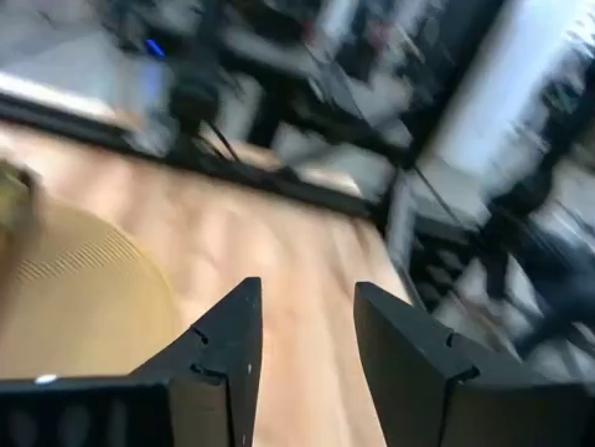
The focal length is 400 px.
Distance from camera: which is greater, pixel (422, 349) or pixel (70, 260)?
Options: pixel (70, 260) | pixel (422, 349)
pixel (70, 260)
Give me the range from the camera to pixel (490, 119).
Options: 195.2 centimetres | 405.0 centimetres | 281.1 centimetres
405.0 centimetres
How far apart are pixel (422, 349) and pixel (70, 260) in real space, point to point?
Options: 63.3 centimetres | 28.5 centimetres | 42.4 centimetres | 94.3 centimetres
42.4 centimetres
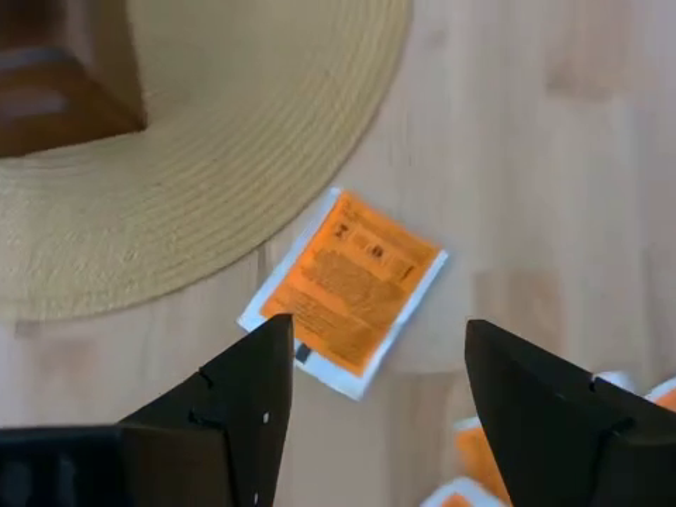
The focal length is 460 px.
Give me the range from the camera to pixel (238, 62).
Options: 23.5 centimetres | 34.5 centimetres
23.5 centimetres
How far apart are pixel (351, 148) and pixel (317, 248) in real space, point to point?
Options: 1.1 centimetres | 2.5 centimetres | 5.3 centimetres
5.3 centimetres
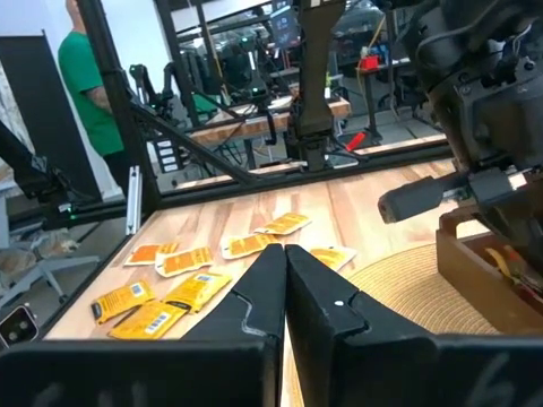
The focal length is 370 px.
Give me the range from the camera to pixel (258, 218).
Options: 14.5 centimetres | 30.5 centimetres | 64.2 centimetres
64.2 centimetres
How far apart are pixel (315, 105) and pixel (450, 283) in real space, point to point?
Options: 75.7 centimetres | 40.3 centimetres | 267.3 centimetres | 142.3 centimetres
40.3 centimetres
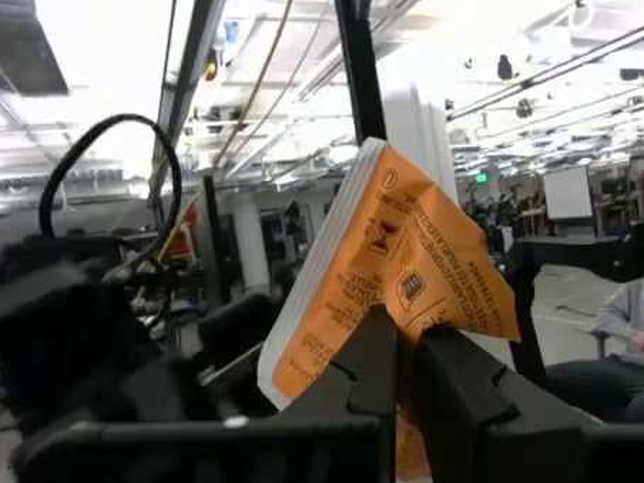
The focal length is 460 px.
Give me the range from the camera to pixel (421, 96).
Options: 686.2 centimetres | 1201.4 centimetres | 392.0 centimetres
392.0 centimetres
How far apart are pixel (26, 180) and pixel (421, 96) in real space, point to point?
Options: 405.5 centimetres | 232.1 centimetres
405.5 centimetres
